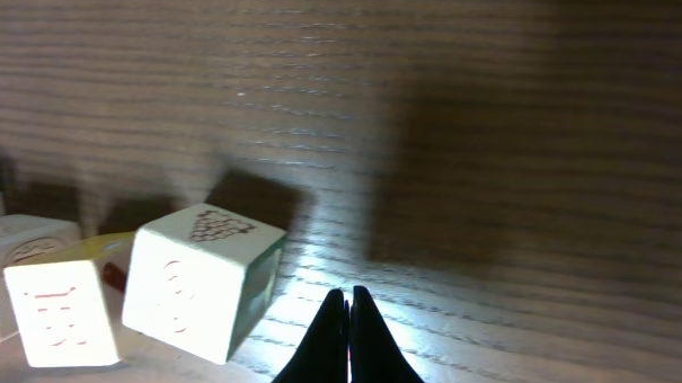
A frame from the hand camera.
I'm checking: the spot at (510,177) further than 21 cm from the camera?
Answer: no
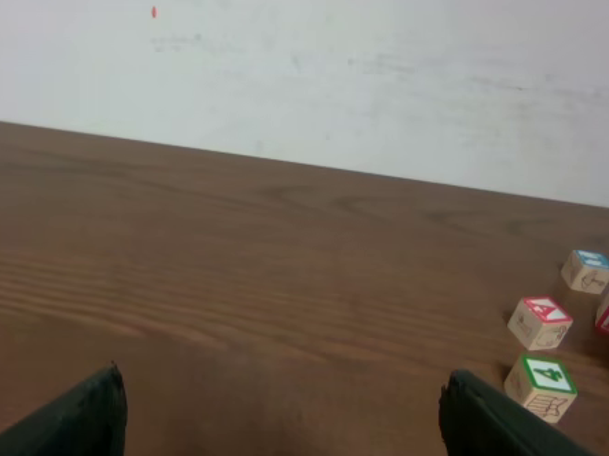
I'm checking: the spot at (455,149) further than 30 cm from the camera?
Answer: yes
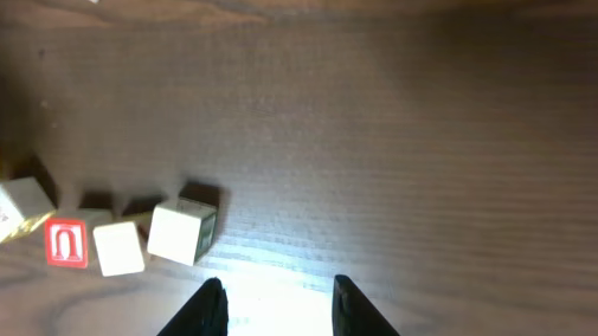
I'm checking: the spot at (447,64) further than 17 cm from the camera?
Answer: yes
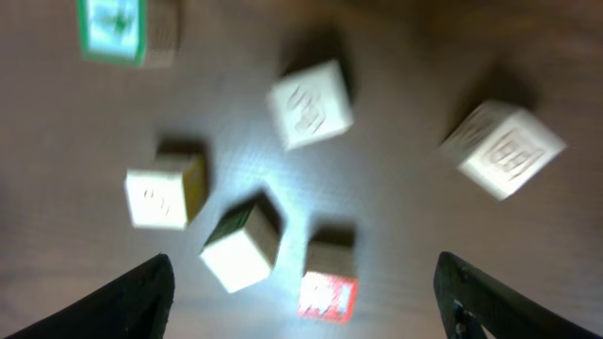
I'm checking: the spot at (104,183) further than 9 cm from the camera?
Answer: yes
